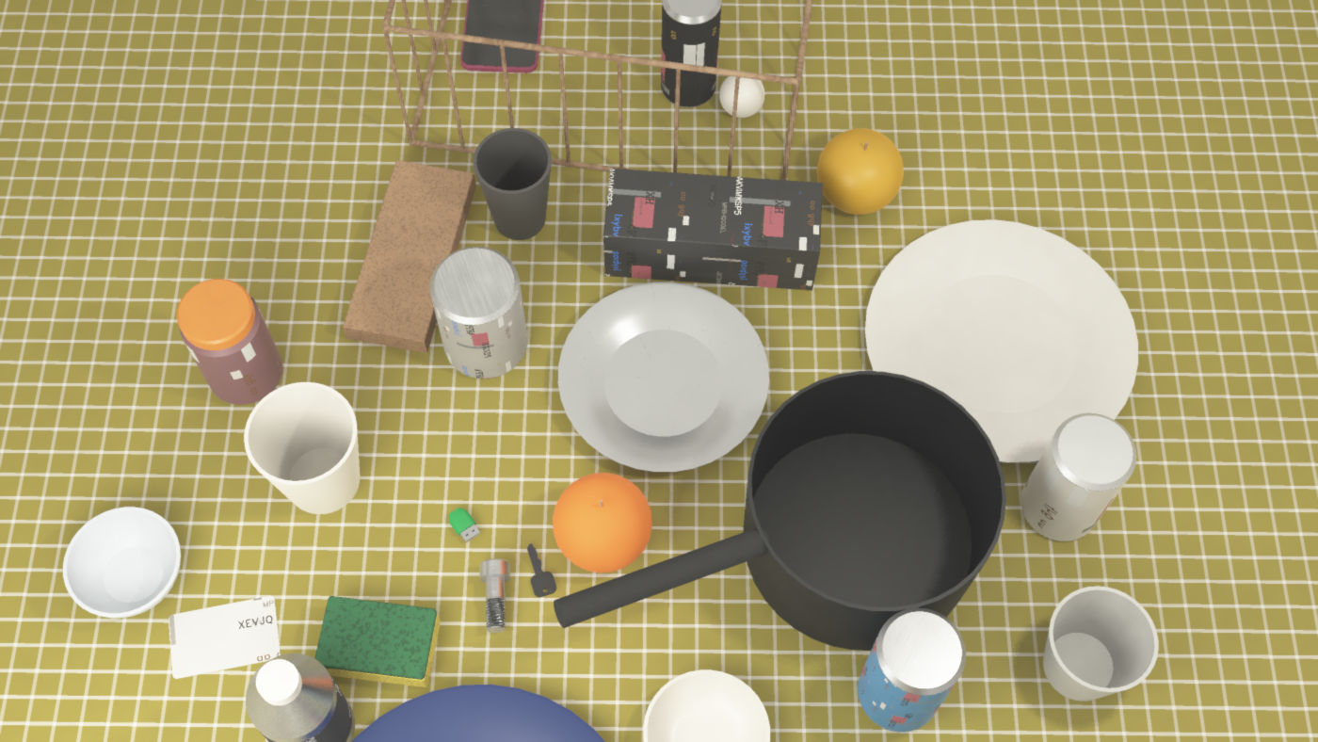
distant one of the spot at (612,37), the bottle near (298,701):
The spot at (612,37).
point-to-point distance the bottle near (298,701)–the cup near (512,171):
0.53 m.
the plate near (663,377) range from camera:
1.40 m.
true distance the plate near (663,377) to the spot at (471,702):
0.33 m.
